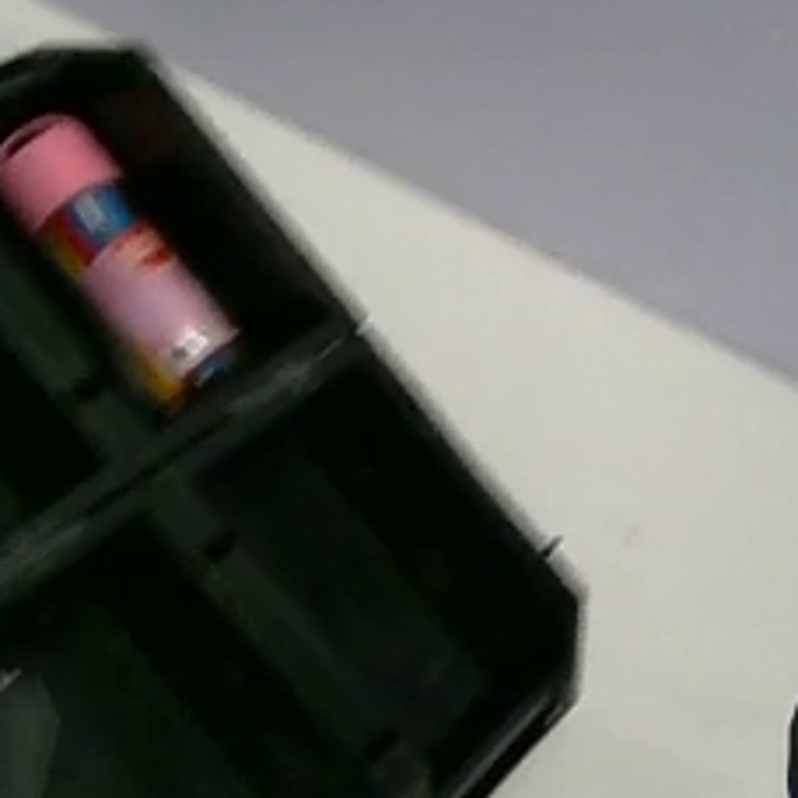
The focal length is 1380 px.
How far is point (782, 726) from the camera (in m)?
0.695
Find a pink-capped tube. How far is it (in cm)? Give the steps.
Pixel: (57, 180)
Opposite edges: (78, 281), (147, 228)
Apparent size = √((147 - 78)² + (281 - 228)²) = 87 px
True size ≈ 3.4 cm
Depth = focal length · true size / apparent size = 1380 · 3.4 / 87 = 53.9 cm
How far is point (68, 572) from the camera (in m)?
0.457
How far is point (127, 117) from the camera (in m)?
0.557
